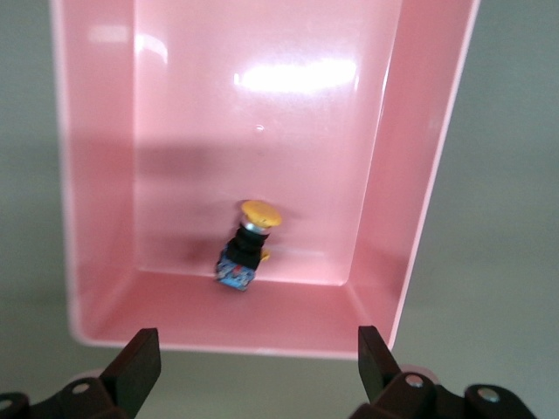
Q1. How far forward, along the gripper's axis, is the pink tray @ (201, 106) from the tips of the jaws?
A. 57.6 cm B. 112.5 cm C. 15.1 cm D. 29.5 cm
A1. C.

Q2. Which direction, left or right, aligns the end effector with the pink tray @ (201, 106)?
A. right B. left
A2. B.

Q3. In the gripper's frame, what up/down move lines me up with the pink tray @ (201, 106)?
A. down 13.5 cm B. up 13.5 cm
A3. B.

